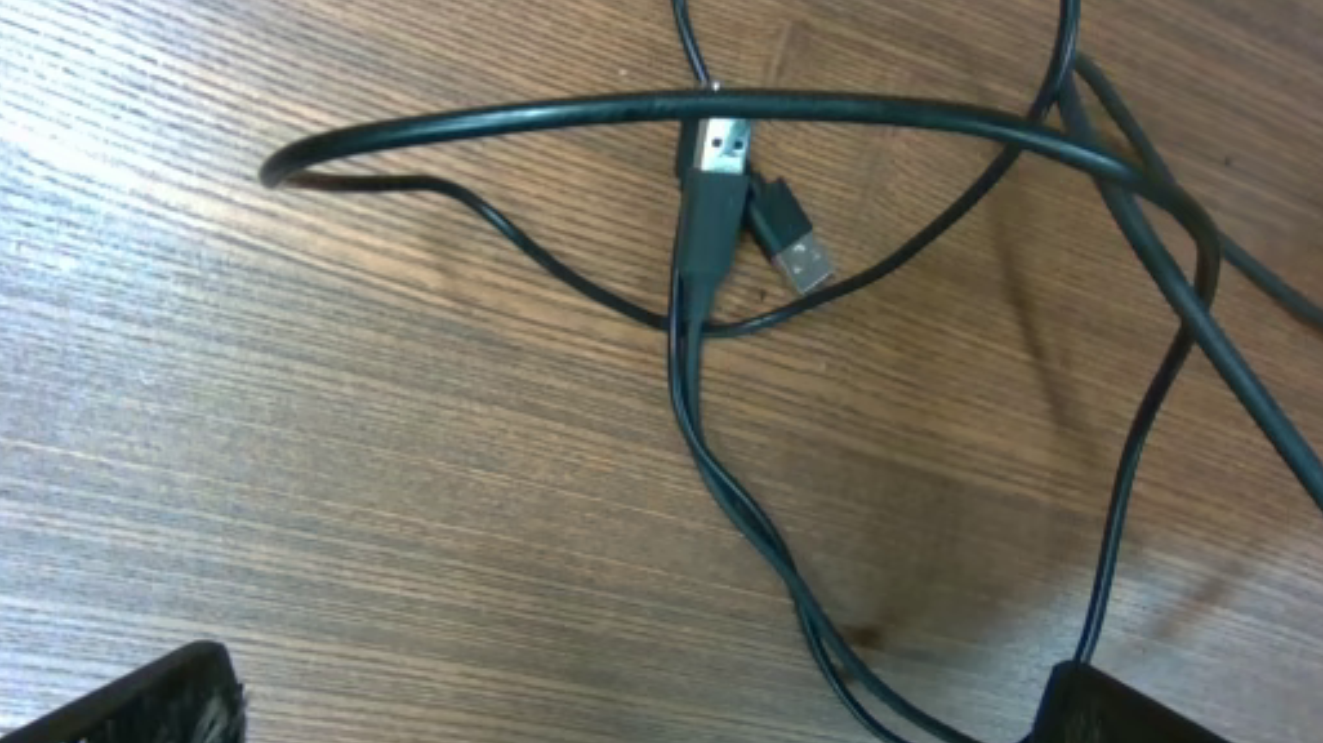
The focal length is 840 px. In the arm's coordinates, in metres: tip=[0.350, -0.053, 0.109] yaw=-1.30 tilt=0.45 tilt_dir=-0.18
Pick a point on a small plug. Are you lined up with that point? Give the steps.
Small plug: at (782, 228)
Going straight down, the gripper lands at: (546, 508)
Gap right in the image ≈ 0.058 m
Gap up in the image ≈ 0.072 m
Image right, in the arm's axes = (cos(yaw), sin(yaw)) = (cos(-1.30), sin(-1.30)) = (0.267, -0.964)
Image up, in the arm's axes = (-sin(yaw), cos(yaw)) = (0.964, 0.267)
Move = gap right × image right + gap up × image up = 0.058 × (0.267, -0.964) + 0.072 × (0.964, 0.267) = (0.085, -0.037) m
Goal = tip + move = (0.350, -0.053) + (0.085, -0.037) = (0.435, -0.090) m
Length of the move = √(0.085² + (-0.037)²) = 0.093 m
Lined up (within 0.02 m)? 0.093 ≥ 0.02, so no
